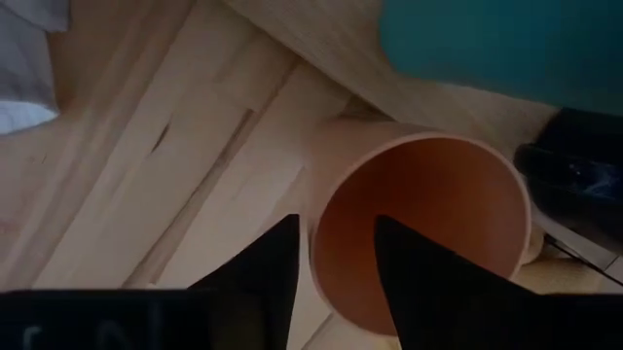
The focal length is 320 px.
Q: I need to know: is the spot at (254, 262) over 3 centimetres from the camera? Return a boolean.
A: True
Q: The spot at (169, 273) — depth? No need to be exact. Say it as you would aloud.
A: Twenty-four centimetres.
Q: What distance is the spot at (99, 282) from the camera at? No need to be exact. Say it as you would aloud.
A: Twenty-four centimetres.
